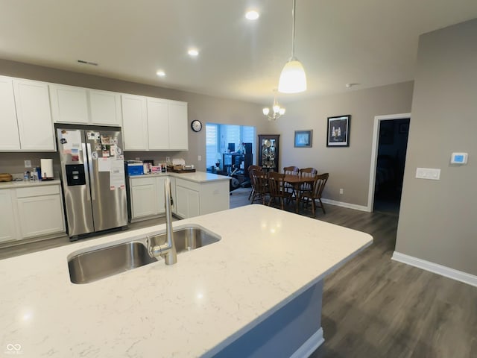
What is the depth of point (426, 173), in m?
2.539
